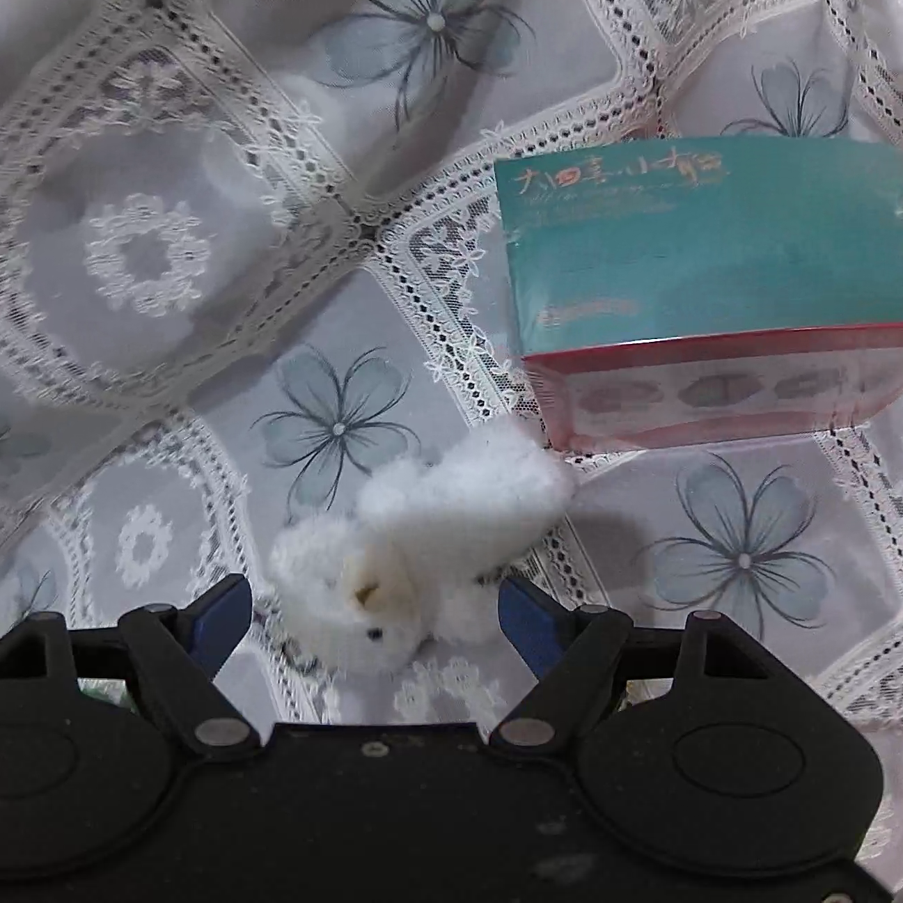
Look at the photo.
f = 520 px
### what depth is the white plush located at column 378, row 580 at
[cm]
15.3 cm.

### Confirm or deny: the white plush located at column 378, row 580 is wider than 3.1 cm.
Yes.

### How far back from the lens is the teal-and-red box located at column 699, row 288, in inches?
3.7 in.

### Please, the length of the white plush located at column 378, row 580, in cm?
10.7 cm.

